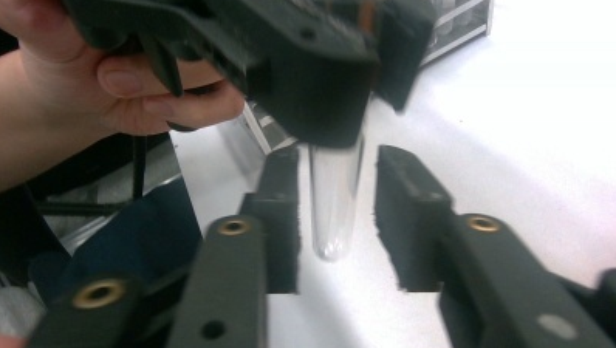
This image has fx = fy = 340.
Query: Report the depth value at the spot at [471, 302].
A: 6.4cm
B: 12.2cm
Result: A
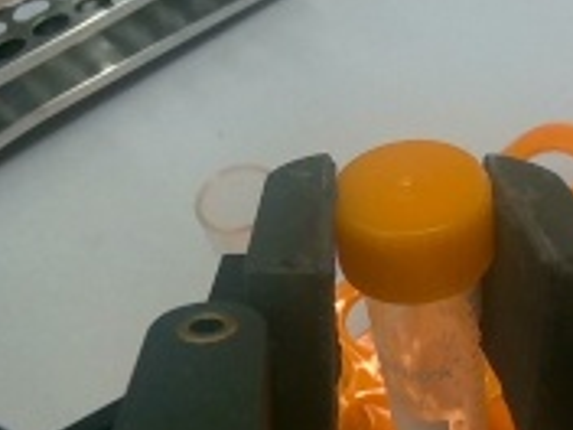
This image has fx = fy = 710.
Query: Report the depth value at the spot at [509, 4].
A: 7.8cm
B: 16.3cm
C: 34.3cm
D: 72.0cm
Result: C
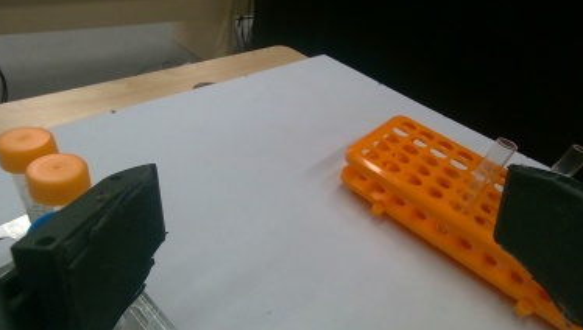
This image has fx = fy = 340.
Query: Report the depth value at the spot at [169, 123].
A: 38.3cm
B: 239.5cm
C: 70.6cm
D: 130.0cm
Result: A
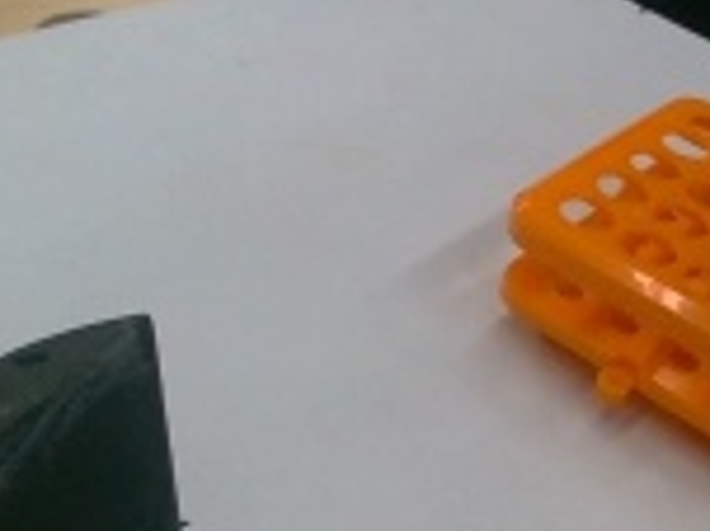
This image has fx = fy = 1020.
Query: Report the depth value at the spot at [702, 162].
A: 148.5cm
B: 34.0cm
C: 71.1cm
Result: B
